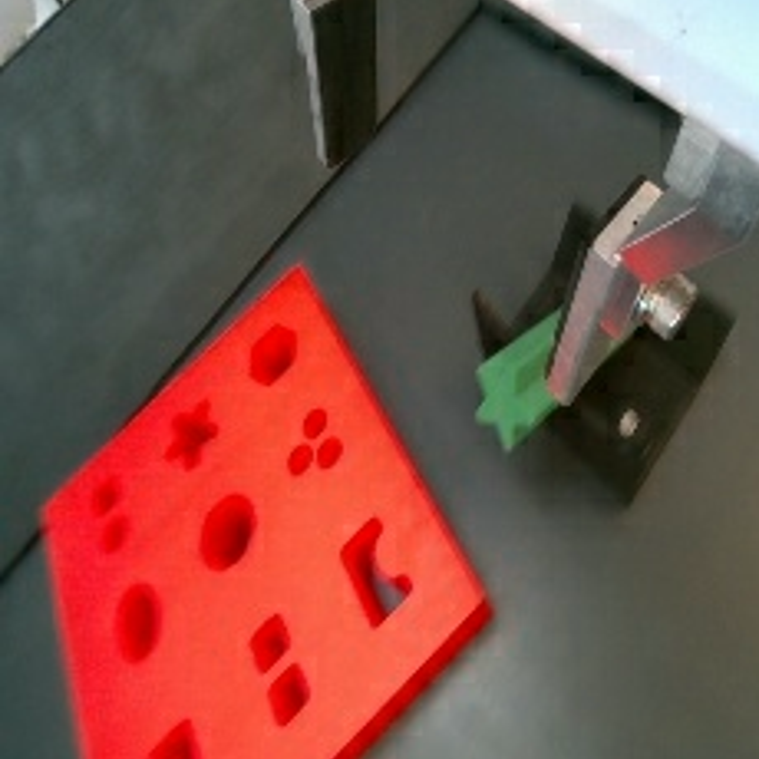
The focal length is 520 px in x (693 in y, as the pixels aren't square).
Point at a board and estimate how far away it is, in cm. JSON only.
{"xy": [245, 562], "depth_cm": 31.8}
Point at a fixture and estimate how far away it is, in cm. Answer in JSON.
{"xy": [651, 420], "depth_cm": 33.2}
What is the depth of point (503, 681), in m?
0.306
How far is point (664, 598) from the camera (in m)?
0.301
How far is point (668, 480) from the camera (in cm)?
32.4
